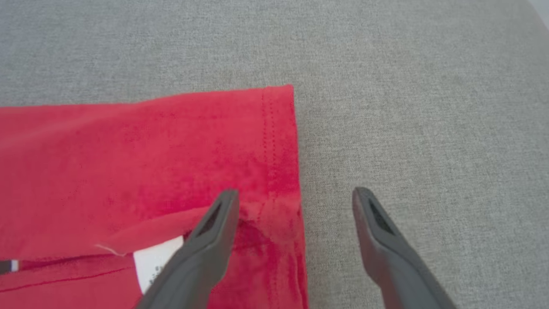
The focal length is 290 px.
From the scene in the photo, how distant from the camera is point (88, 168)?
16.3cm

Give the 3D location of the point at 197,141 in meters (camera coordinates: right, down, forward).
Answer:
(-0.041, -0.007, 0.165)

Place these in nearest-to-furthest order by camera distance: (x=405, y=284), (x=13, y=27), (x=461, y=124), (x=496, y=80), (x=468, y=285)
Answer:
(x=405, y=284), (x=468, y=285), (x=461, y=124), (x=496, y=80), (x=13, y=27)

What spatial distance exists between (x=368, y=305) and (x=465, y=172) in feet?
0.33

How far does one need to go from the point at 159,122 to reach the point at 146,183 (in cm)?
3.5

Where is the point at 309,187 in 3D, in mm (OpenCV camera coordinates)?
(20, 19, 162)

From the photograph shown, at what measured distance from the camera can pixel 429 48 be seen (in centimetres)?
21.4

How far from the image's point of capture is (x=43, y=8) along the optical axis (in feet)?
0.81

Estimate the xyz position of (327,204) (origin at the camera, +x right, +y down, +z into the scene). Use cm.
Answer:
(3.0, 2.8, 15.8)

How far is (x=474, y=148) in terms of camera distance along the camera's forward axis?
0.17 m

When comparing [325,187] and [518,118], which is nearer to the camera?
[325,187]

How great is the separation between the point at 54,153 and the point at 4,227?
0.147 feet

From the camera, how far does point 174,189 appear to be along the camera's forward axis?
155 mm

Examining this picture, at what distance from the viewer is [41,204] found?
0.16 meters

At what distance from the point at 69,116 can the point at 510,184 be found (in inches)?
10.60

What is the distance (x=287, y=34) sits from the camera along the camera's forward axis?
22.0 centimetres

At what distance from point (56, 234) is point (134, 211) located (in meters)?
0.04

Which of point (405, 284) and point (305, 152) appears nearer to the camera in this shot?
point (405, 284)

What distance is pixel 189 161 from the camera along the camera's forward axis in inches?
6.34

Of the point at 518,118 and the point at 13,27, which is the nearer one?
the point at 518,118

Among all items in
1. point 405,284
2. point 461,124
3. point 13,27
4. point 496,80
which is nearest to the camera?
point 405,284

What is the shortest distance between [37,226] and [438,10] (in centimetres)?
31.3

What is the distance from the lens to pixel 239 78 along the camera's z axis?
0.657 feet
